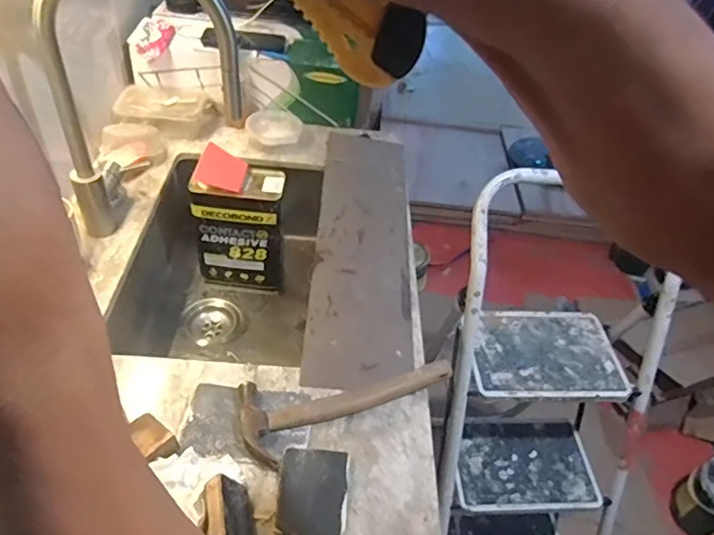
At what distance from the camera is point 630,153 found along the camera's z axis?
0.188 meters

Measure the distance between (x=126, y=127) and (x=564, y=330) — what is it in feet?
3.103

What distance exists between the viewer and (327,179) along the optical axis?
1.079 m

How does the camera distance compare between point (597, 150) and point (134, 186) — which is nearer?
point (597, 150)

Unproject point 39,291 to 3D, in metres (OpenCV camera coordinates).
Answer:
(-0.077, 0.006, 0.131)

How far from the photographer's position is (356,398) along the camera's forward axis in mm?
695

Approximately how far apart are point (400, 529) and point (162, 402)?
1.128ft

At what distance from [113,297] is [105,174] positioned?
0.220 m

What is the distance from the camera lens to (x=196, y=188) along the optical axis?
96.9cm

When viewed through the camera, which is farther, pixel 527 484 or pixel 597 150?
pixel 527 484

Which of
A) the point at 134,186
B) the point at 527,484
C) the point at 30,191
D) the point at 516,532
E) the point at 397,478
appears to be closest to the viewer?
the point at 30,191

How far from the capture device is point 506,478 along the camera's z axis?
1.091 m

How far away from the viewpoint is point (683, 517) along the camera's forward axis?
1554mm

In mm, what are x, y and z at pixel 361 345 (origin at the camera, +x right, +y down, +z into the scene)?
(6, 113, 779)

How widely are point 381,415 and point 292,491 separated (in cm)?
15.1

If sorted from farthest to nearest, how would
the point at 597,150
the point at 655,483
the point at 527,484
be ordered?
1. the point at 655,483
2. the point at 527,484
3. the point at 597,150

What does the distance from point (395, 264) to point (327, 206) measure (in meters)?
0.186

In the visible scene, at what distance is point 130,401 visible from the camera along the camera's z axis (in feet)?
2.273

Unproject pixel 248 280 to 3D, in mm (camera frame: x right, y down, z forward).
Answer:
(-225, 28, 1117)

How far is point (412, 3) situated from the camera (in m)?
0.131

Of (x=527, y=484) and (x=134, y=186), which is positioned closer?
(x=134, y=186)

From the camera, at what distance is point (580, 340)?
1076 millimetres
